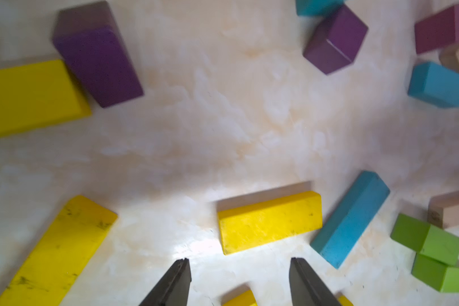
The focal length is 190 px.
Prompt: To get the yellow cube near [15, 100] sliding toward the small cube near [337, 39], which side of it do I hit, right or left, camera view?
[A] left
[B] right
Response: [A] left

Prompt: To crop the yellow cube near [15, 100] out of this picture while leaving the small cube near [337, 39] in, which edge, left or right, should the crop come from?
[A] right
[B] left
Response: [B] left

